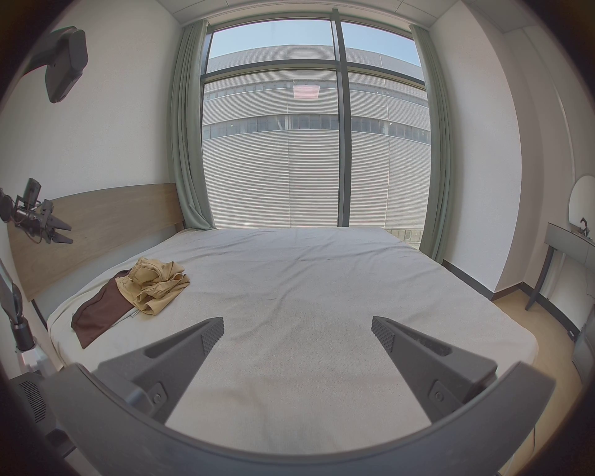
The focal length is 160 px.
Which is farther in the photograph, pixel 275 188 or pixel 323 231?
pixel 275 188

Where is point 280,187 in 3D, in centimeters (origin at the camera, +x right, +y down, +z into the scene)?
(-16.0, -47.7, 148.6)

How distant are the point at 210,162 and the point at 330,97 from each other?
4.408ft

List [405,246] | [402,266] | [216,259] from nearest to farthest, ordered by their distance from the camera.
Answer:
[402,266], [216,259], [405,246]

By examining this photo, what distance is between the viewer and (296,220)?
1.584 meters

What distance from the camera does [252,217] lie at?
155.0 cm

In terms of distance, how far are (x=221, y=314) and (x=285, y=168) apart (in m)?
1.337

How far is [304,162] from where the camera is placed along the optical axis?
56.11 inches

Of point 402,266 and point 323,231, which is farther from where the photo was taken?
point 323,231

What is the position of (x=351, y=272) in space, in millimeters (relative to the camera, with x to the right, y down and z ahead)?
(242, 153, 680)

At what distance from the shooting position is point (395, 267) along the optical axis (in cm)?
69.7

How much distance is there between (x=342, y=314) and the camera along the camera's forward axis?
447mm

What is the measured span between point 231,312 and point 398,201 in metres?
1.660

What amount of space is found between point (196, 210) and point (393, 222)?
1938 mm

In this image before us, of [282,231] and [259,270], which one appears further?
[282,231]

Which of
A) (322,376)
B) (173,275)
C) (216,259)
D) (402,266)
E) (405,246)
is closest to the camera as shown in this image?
(322,376)

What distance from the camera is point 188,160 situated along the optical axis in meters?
1.222

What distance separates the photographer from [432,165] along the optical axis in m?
1.186

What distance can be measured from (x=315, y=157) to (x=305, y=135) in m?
0.230

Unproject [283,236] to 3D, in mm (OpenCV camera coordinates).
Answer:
(-104, -9, 1188)

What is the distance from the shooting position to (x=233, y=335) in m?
0.375

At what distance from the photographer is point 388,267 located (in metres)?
0.703

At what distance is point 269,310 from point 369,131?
5.321ft
